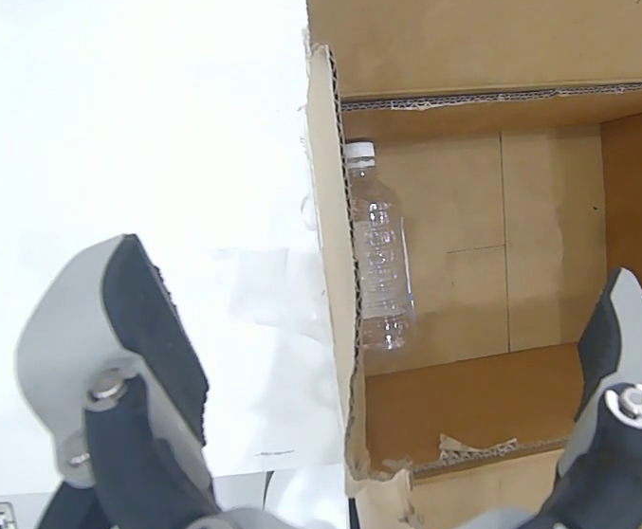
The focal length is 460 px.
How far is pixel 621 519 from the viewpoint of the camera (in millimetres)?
62

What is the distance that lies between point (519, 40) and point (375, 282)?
0.23 meters

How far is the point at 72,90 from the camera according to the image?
1.295ft

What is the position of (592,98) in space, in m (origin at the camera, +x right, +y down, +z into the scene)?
(0.185, -0.114, 0.284)

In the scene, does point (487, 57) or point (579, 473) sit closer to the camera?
point (579, 473)

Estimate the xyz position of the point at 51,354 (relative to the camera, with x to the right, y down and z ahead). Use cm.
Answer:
(-5.0, 1.6, 8.9)

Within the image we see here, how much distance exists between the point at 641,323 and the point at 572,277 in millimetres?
388

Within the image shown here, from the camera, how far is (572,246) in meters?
0.43

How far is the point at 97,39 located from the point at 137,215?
0.493 feet

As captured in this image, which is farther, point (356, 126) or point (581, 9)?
point (356, 126)

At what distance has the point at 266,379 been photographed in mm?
439

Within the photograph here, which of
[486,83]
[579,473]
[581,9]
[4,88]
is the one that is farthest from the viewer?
[4,88]

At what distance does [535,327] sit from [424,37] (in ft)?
1.05

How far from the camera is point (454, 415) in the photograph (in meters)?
0.34

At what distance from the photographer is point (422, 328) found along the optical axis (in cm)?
43.1

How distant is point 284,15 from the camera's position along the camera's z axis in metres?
0.39

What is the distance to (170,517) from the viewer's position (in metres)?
0.07
